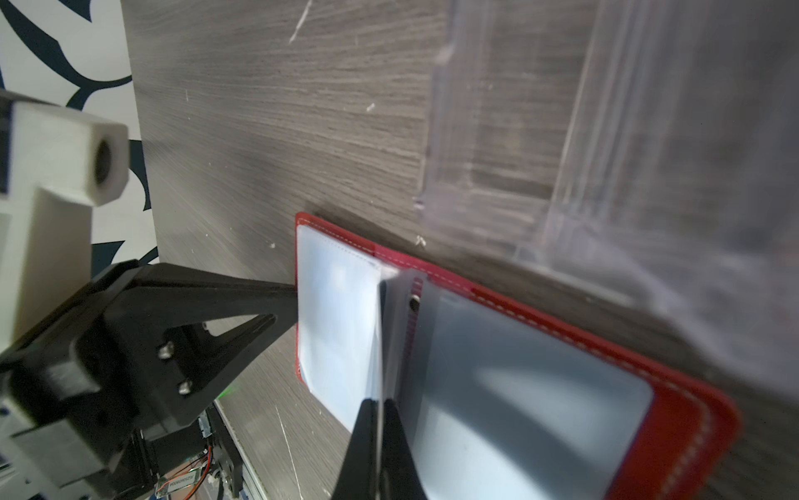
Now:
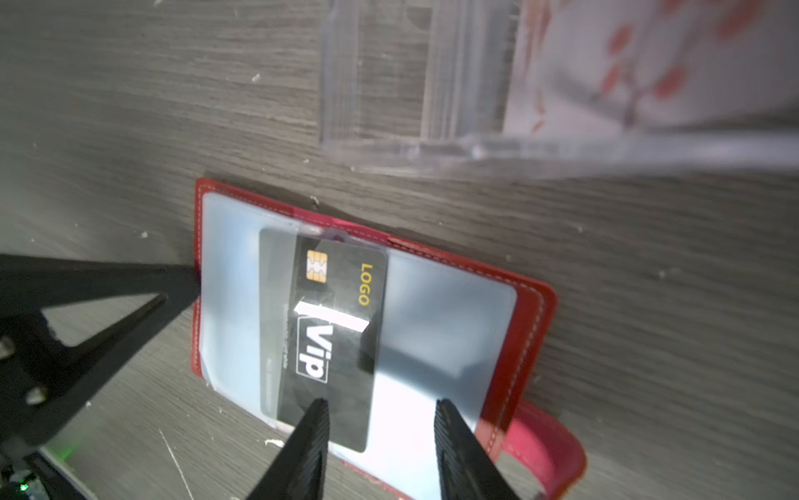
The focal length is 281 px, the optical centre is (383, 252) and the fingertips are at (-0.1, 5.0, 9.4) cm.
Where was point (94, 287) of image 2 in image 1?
[226, 307]
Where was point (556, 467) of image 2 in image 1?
out of view
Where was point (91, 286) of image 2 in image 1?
[224, 306]
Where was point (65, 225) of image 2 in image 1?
[224, 228]
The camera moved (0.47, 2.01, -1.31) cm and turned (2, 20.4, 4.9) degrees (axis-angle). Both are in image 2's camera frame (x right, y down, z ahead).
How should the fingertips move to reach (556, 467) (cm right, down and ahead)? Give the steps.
Same point in image 1: out of view, so can't triangulate
Depth: about 8.7 cm
Right of the camera: about 5.4 cm
Down from the camera: about 6.3 cm
From the fingertips = (right, down, depth) - fingertips = (5.4, 6.3, 8.7) - (-0.1, 5.0, 9.4) = (5.5, 1.3, -0.7) cm
If I closed now, would that point be between the fingertips? no
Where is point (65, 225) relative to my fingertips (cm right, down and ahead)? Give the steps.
Same point in image 1: (224, 228)
Lens distortion: small
With the camera's turn undone = (224, 228) rotated by (-2, -20.4, -4.9) degrees = (48, 255)
Shift in y = 255 - 225 = 30 px
Pixels from centre = 255 - 252 = 3 px
Depth = (focal length * move down - pixels from centre * move ahead) / shift = (281 * 2.01 - 3 * (-1.31)) / 30 = (564.81 - (-3.93)) / 30 = 568.74 / 30 = 19.0 cm
Right of the camera = (x - centre x) * depth / focal length = (65 - 383) * 19.0 / 281 = -21.5 cm
Down from the camera = (y - centre y) * depth / focal length = (225 - 252) * 19.0 / 281 = -1.8 cm
From the fingertips = (right, down, depth) - fingertips = (-21.5, -1.8, 19.0) - (-0.1, 5.0, 9.4) = (-21.4, -6.8, 9.6) cm
If I closed now, would that point be between the fingertips? no
